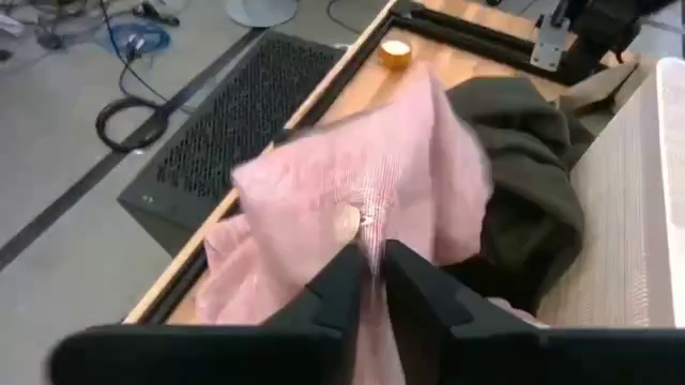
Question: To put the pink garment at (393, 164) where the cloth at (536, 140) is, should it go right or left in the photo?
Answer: right

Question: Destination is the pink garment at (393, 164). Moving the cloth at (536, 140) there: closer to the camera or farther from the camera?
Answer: closer

